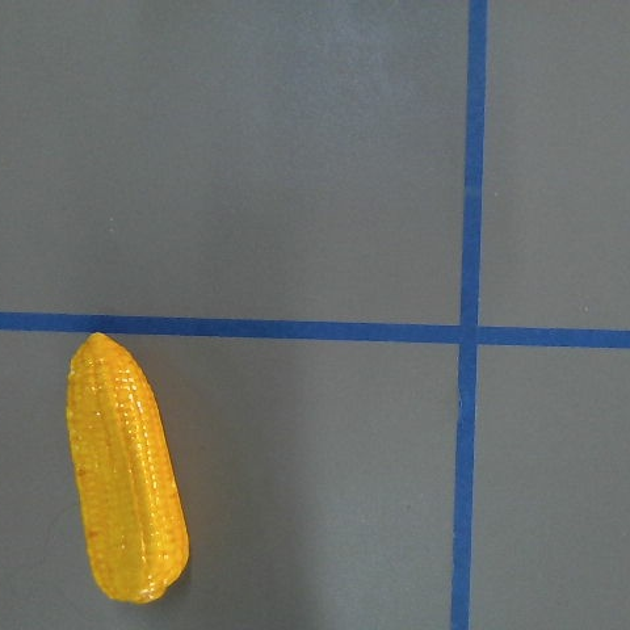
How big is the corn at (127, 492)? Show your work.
Physical size ≈ 13.6 cm
Opposite edges: (95, 333), (149, 601)
Apparent size = √((149 - 95)² + (601 - 333)²) = 273 px
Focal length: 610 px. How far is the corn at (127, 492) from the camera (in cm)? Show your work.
Distance = focal length · physical size / apparent size = 610 · 13.6 / 273 = 30.4 cm
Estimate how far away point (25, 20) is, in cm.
33.5
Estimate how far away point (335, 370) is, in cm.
33.5
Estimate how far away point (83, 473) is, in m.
0.301
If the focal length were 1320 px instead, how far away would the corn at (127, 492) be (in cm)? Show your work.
Distance = focal length · physical size / apparent size = 1320 · 13.6 / 273 = 65.8 cm
